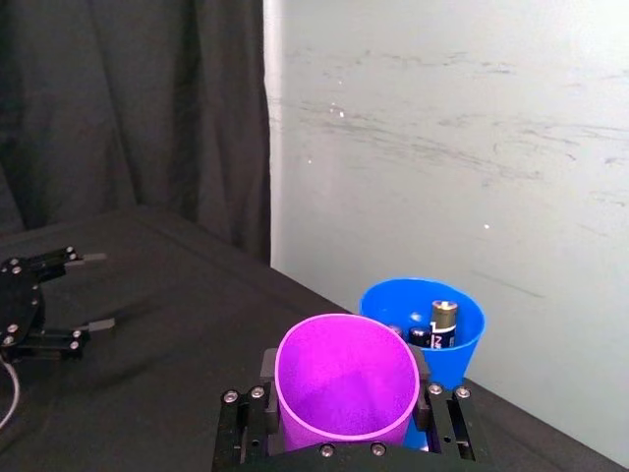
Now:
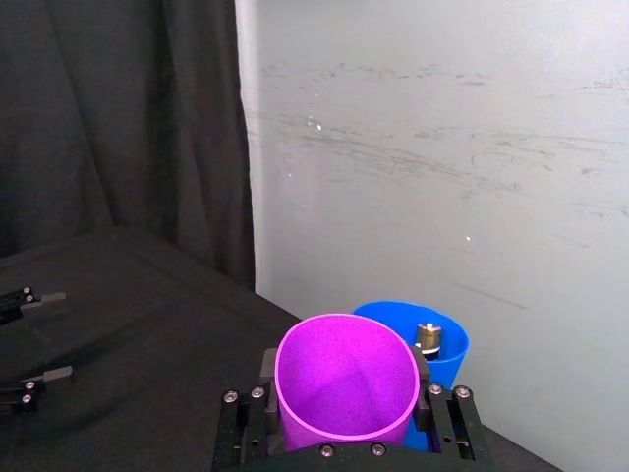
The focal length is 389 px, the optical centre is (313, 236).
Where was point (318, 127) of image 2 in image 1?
[341, 114]
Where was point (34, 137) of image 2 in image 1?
[67, 114]
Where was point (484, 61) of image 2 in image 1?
[511, 49]
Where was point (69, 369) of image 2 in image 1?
[112, 321]
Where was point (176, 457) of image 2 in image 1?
[206, 414]
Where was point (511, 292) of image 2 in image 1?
[528, 280]
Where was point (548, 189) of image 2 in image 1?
[570, 178]
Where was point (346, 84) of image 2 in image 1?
[371, 71]
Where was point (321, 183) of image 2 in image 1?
[341, 170]
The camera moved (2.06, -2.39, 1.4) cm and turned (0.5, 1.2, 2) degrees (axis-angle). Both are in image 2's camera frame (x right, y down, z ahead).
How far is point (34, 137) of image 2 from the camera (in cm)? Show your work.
Match in image 1: (67, 114)
Lens distortion: small
Corrected for the turn = (67, 114) rotated by (-0.5, -1.2, -2) degrees = (52, 125)
Shift in x = 52 - 34 = 18 px
Pixels from centre = 52 - 313 = -261 px
Depth = (focal length · move right - pixels from centre · move ahead) / shift = (389 · 2.06 - (-261) · 1.4) / 18 = (801.34 - (-365.4)) / 18 = 1166.74 / 18 = 64.8 cm
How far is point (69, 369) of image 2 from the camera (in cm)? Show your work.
Match in image 1: (112, 321)
Lens distortion: small
Corrected for the turn = (112, 321) rotated by (-0.5, -1.2, -2) degrees = (104, 333)
Shift in y = 333 - 369 = -36 px
Pixels from centre = 333 - 236 = 97 px
Depth = (focal length · move down - pixels from centre · move ahead) / shift = (389 · (-2.39) - 97 · 1.4) / (-36) = (-929.71 - 135.8) / (-36) = -1065.51 / (-36) = 29.6 cm
